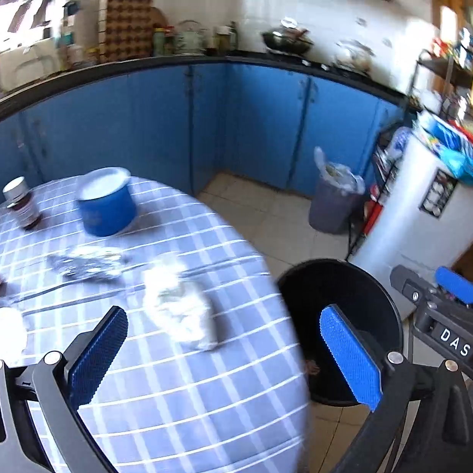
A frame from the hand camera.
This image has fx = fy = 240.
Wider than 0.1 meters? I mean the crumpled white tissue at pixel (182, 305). No.
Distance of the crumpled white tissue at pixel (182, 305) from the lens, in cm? Around 18.0 centimeters.
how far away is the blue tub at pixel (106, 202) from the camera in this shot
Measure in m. Around 0.230 meters.
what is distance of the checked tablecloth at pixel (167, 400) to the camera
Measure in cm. Around 14.5 centimeters.
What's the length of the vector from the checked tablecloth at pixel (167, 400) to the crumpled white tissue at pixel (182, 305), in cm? Around 7.8 centimeters.
